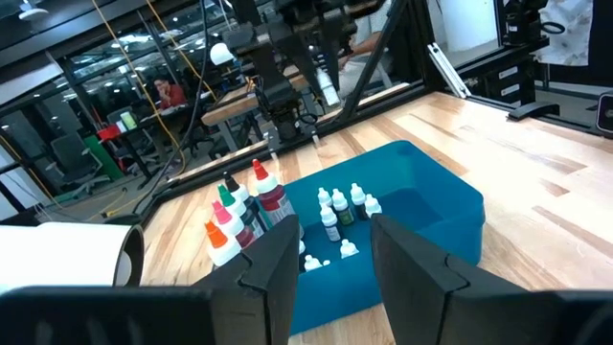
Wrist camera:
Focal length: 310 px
Aligning the TCP with the white cap at (358, 197) requires a shift to the right.
Projected onto the approach axis, the distance from the fingertips to the white cap at (358, 197) comes to 10.4 inches.
